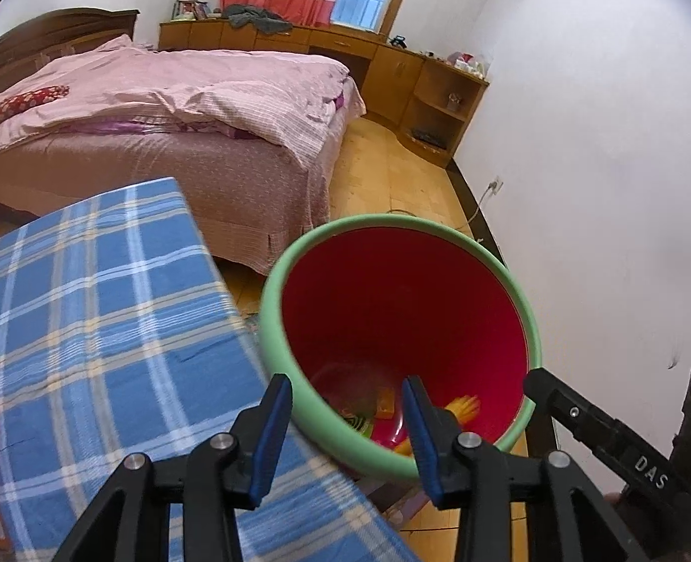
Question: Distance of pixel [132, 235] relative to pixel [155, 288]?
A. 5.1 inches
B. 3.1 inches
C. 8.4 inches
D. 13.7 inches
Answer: B.

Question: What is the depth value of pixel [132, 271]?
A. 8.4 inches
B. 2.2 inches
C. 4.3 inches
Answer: A.

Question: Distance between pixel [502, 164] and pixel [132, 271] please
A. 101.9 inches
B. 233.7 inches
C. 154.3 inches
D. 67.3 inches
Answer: D.

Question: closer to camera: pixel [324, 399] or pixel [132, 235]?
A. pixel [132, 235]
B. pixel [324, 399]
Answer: A.

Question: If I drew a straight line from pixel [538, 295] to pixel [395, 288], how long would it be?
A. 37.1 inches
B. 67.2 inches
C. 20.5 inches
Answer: A.

